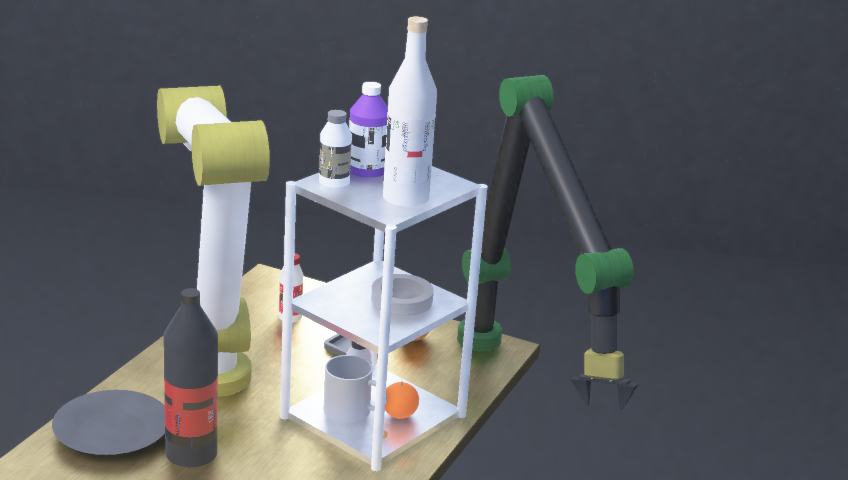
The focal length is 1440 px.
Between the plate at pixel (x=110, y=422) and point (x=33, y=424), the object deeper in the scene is point (x=33, y=424).
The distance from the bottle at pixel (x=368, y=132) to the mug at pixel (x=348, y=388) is 0.46 metres.
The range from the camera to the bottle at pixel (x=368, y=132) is 2.37 metres.
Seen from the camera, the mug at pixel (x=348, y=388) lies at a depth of 2.51 metres.
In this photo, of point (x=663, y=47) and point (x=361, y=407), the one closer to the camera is point (x=361, y=407).
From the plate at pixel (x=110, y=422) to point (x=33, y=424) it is 1.71 metres.
